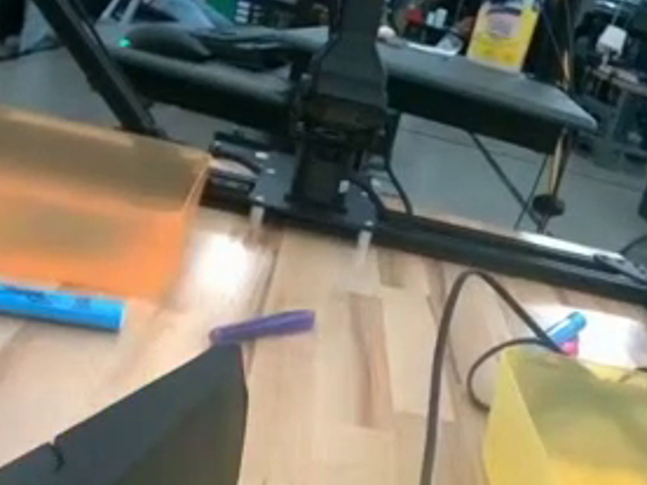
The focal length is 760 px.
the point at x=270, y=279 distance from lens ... 62.9 centimeters
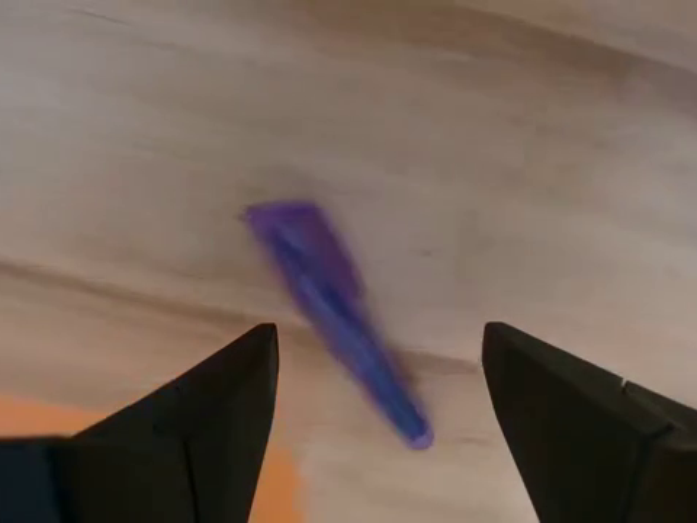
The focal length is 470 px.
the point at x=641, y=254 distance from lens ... 11.2 centimeters
